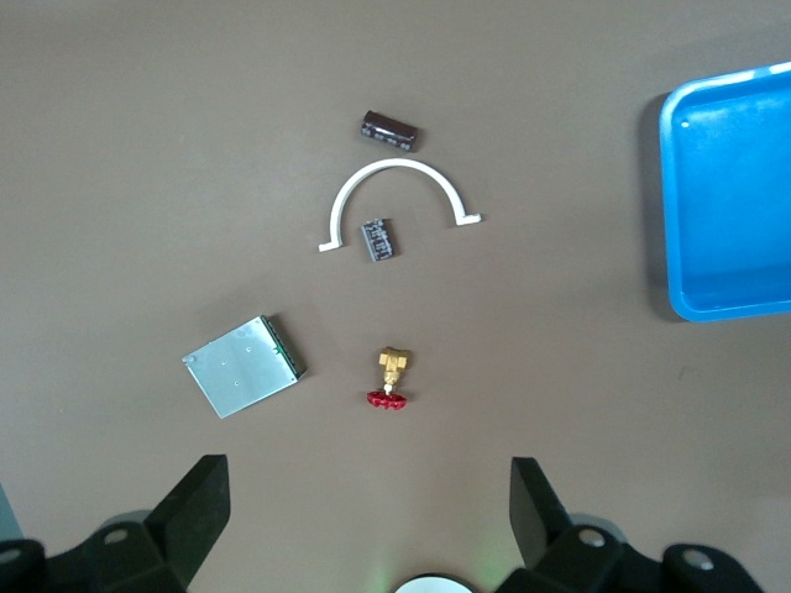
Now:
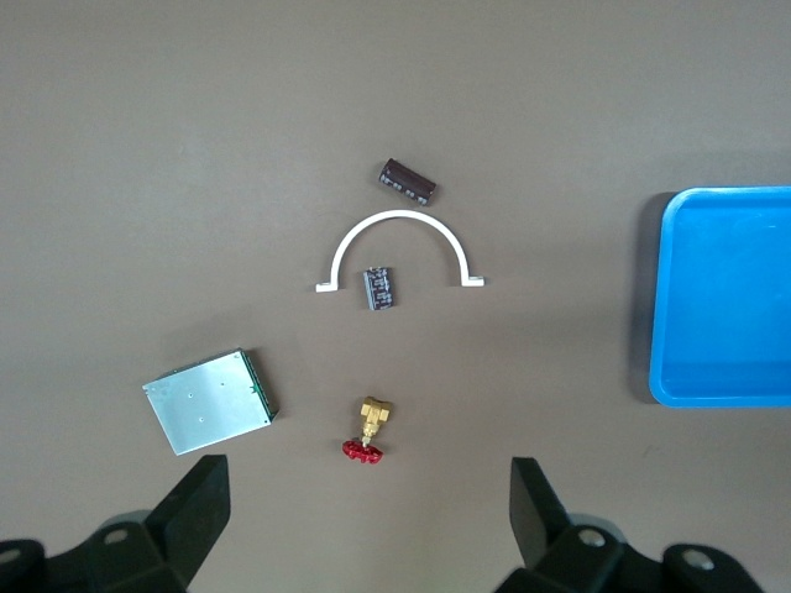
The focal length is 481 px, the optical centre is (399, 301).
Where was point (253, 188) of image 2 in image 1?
[250, 162]
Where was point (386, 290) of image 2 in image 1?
[384, 240]
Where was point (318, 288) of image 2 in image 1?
[321, 248]
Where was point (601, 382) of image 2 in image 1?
[619, 305]
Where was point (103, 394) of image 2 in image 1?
[154, 371]
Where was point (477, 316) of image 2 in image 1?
[480, 254]
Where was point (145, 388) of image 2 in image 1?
[184, 360]
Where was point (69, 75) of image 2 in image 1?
[80, 89]
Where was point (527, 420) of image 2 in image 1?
[546, 353]
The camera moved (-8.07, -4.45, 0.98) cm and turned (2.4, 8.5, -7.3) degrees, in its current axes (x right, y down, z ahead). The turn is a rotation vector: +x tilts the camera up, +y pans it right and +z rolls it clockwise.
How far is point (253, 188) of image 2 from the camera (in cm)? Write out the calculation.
In image 1: (250, 162)
Lens distortion: small
Without the rotation = (250, 162) rotated by (-2.4, -8.5, 7.3) degrees = (189, 153)
Shift in x = 189 - 253 = -64 px
Pixels from centre = 189 - 399 = -210 px
Depth = (focal length * move right - pixels from centre * move ahead) / shift = (481 * (-8.07) - (-210) * 0.98) / (-64) = (-3881.67 - (-205.8)) / (-64) = -3675.87 / (-64) = 57.4 cm
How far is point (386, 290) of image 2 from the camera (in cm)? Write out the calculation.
In image 1: (384, 240)
Lens distortion: small
Without the rotation = (384, 240) rotated by (-2.4, -8.5, 7.3) degrees = (319, 254)
Shift in x = 319 - 386 = -67 px
Pixels from centre = 319 - 399 = -80 px
Depth = (focal length * move right - pixels from centre * move ahead) / shift = (481 * (-8.07) - (-80) * 0.98) / (-67) = (-3881.67 - (-78.4)) / (-67) = -3803.27 / (-67) = 56.8 cm
